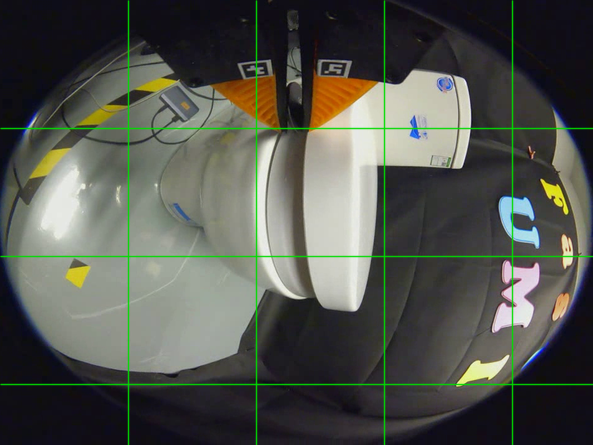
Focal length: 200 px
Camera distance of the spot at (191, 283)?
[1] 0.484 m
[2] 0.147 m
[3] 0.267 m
1
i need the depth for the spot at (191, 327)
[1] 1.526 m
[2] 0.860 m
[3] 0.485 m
3
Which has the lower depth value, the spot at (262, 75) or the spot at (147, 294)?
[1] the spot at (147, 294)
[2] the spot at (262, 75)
2
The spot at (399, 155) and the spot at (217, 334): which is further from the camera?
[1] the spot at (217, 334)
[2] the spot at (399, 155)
1
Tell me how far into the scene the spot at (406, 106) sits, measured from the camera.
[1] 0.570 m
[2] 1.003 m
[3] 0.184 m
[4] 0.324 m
4
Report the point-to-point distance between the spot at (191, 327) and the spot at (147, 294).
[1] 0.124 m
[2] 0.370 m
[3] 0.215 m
3
